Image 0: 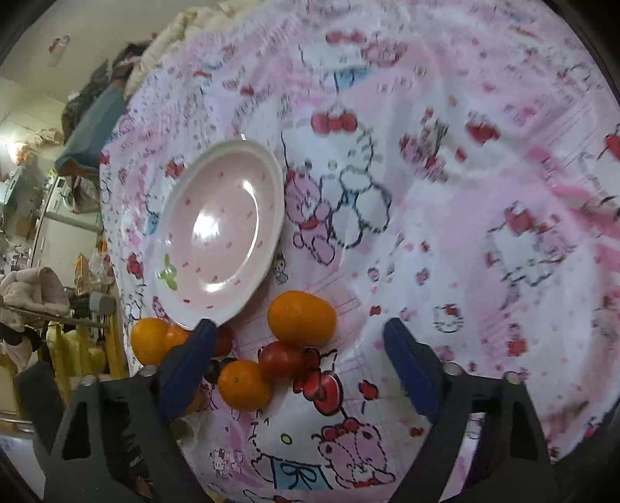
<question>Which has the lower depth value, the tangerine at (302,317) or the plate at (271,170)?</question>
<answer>Of the tangerine at (302,317) and the plate at (271,170), nearest the camera position is the tangerine.</answer>
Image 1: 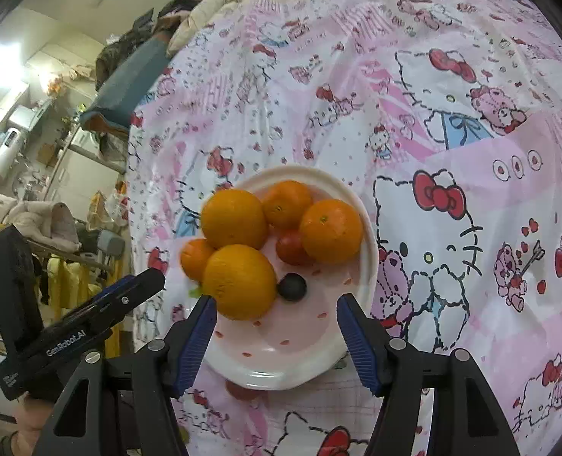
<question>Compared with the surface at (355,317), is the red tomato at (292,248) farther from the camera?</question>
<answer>yes</answer>
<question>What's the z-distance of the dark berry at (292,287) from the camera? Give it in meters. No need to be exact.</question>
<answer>The camera sees the dark berry at (292,287) at a depth of 0.18 meters.</answer>
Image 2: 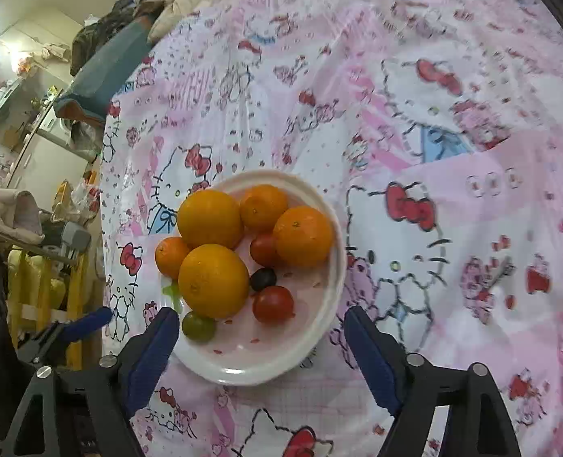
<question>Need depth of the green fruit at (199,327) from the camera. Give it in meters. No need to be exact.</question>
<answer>The green fruit at (199,327) has a depth from the camera of 0.20 meters.</answer>
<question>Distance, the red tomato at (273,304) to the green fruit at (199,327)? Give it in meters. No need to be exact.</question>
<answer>The vector from the red tomato at (273,304) to the green fruit at (199,327) has a length of 0.08 meters.</answer>
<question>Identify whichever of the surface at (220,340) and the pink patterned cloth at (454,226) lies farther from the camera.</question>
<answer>Seen from the camera, of the surface at (220,340) and the pink patterned cloth at (454,226) the further one is the surface at (220,340).</answer>
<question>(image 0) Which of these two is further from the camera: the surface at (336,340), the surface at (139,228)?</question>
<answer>Between the surface at (336,340) and the surface at (139,228), the one lying at greater depth is the surface at (139,228).</answer>
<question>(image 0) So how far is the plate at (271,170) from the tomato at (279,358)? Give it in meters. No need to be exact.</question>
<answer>The plate at (271,170) and the tomato at (279,358) are 0.15 meters apart.</answer>
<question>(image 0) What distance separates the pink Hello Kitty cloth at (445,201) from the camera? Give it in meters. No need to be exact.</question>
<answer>From the lens, the pink Hello Kitty cloth at (445,201) is about 0.14 meters away.</answer>
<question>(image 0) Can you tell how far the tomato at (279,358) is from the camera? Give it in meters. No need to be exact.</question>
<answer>The distance between the lens and the tomato at (279,358) is 0.15 meters.</answer>
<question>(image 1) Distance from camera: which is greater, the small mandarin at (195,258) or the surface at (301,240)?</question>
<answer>Seen from the camera, of the small mandarin at (195,258) and the surface at (301,240) the further one is the small mandarin at (195,258).</answer>
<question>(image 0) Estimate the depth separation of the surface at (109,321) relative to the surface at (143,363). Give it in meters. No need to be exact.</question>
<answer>The distance from the camera to the surface at (109,321) exceeds that to the surface at (143,363) by 0.92 meters.</answer>
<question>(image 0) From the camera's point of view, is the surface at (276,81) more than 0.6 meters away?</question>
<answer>no</answer>
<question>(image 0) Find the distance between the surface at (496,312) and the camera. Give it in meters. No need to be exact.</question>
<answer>The picture puts the surface at (496,312) at a depth of 0.10 meters.</answer>
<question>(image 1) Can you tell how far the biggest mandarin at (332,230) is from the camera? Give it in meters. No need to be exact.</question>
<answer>From the lens, the biggest mandarin at (332,230) is about 0.14 meters away.</answer>
